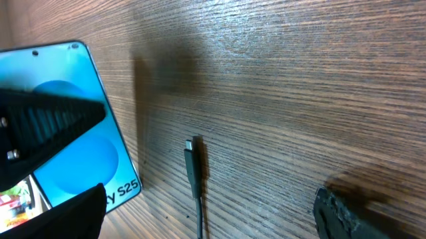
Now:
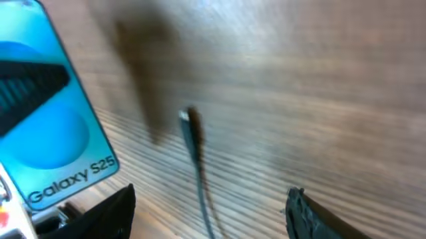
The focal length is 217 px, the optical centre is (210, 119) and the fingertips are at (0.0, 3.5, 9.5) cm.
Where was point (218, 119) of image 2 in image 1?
[224, 153]
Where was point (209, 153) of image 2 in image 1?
[212, 190]
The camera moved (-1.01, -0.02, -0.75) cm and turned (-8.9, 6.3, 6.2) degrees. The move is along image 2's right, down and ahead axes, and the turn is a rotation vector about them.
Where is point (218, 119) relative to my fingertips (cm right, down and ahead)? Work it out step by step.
In image 1: (224, 153)
Lens distortion: small
Corrected for the turn = (224, 153) rotated by (8.9, -6.3, -6.2) degrees = (202, 119)
Shift in x = 202 - 218 = -16 px
Pixels from centre = 202 - 210 = -8 px
Depth = (focal length · move right - pixels from centre · move ahead) / shift = (217 · (-1.01) - (-8) · (-0.75)) / (-16) = (-219.17 - 6) / (-16) = -225.17 / (-16) = 14.1 cm
Right of the camera = (x - centre x) · depth / focal length = (218 - 210) · 14.1 / 217 = 0.5 cm
Down from the camera = (y - centre y) · depth / focal length = (119 - 119) · 14.1 / 217 = 0.0 cm
From the fingertips = (right, down, depth) - fingertips = (0.5, 0.0, 14.1) - (0.0, 3.5, 9.5) = (0.5, -3.5, 4.6) cm
If I closed now, would that point be between the fingertips? no
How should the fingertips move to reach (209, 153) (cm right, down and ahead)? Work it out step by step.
In image 1: (212, 190)
Lens distortion: small
Corrected for the turn = (212, 190) rotated by (8.9, -6.3, -6.2) degrees = (194, 155)
Shift in x = 194 - 209 = -15 px
Pixels from centre = 194 - 210 = -16 px
Depth = (focal length · move right - pixels from centre · move ahead) / shift = (217 · (-1.01) - (-16) · (-0.75)) / (-15) = (-219.17 - 12) / (-15) = -231.17 / (-15) = 15.4 cm
Right of the camera = (x - centre x) · depth / focal length = (209 - 210) · 15.4 / 217 = -0.1 cm
Down from the camera = (y - centre y) · depth / focal length = (153 - 119) · 15.4 / 217 = 2.4 cm
From the fingertips = (right, down, depth) - fingertips = (-0.1, 2.4, 15.4) - (0.0, 3.5, 9.5) = (-0.1, -1.1, 5.9) cm
If I closed now, would that point be between the fingertips? no
